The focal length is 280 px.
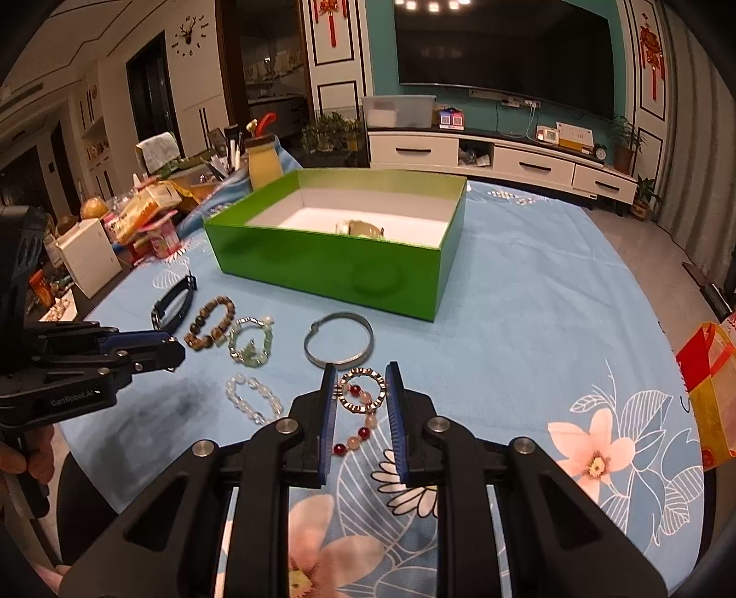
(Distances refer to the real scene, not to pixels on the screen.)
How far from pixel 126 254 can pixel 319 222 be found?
41.5 centimetres

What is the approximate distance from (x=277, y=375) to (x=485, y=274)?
0.770 ft

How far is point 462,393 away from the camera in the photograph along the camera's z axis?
7.42 inches

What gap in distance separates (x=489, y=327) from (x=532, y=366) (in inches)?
2.15

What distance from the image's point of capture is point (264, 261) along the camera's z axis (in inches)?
11.22

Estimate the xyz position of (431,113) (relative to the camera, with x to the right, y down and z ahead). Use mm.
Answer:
(431, -1188, 1492)

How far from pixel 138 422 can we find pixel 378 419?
212 mm

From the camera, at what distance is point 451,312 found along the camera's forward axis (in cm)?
25.2

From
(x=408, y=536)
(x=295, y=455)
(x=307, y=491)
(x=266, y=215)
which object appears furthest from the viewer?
(x=266, y=215)

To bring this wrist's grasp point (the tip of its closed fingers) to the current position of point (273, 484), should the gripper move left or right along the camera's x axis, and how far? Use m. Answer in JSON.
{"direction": "left", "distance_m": 0.021}

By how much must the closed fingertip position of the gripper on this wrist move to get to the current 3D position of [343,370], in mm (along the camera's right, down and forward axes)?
(-16, 18, 82)

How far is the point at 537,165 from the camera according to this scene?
145.7 centimetres

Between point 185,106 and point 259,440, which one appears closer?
point 259,440

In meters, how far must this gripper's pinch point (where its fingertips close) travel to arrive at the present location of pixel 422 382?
0.086

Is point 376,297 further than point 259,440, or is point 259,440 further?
point 376,297

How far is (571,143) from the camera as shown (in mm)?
1408

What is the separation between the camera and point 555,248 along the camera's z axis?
32.5 centimetres

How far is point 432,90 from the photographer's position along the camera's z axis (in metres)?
1.589

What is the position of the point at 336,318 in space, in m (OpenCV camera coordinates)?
(-0.025, 0.017, 0.259)

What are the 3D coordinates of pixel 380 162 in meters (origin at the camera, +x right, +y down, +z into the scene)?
(0.116, -0.940, 1.789)

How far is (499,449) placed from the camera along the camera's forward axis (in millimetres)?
66

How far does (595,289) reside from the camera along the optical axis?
255 millimetres

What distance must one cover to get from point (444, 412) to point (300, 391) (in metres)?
0.106

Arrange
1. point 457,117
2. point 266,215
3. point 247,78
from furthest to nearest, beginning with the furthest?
1. point 247,78
2. point 457,117
3. point 266,215

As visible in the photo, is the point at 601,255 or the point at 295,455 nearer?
the point at 295,455

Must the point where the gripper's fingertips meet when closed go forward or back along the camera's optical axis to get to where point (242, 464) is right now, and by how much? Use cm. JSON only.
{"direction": "back", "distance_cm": 6.8}

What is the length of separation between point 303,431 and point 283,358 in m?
0.162
